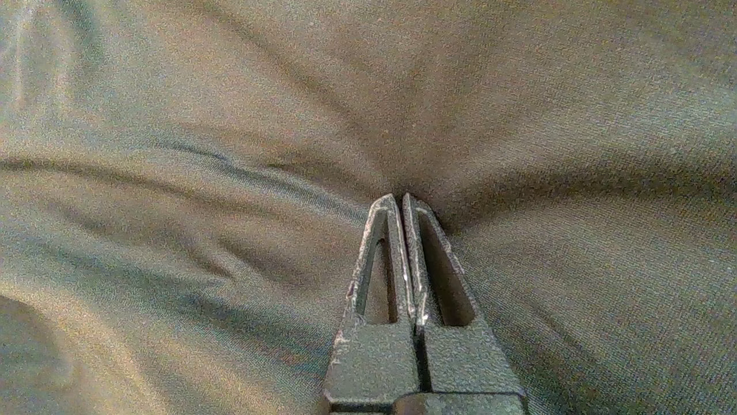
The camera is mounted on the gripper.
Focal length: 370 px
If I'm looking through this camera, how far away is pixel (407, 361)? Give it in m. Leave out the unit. 0.071
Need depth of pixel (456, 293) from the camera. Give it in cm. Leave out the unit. 8.7
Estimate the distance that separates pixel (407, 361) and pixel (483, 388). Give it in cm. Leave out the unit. 1.4
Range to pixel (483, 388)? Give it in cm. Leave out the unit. 6.6
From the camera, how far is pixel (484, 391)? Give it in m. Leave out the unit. 0.065
